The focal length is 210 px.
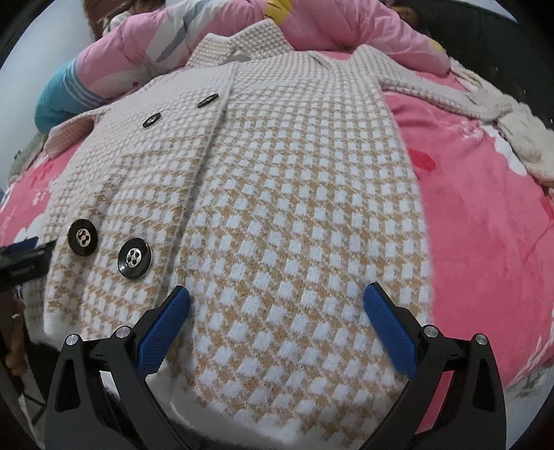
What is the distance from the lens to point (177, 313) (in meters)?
0.087

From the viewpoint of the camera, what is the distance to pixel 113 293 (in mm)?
100

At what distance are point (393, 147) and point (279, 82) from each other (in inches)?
6.83

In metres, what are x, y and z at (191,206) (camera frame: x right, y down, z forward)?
(-0.051, -0.014, 0.123)

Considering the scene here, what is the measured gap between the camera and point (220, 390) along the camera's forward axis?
0.237 ft

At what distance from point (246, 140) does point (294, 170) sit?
55mm

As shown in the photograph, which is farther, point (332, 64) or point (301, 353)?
point (332, 64)

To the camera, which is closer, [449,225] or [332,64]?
[449,225]

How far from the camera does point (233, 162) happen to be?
0.140 m

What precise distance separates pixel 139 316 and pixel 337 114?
21.5cm

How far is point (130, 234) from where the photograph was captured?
11.8 centimetres

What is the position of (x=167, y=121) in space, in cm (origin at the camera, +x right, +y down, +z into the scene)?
(-11.6, -11.6, 18.7)

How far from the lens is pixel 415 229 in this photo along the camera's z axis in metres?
0.104

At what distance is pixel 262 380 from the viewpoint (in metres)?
0.075

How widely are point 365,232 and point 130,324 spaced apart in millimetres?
141

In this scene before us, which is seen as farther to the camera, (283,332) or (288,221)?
(288,221)

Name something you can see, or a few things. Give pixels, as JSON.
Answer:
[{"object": "cream fleecy cloth", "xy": [519, 138]}]

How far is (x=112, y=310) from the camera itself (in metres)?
0.094
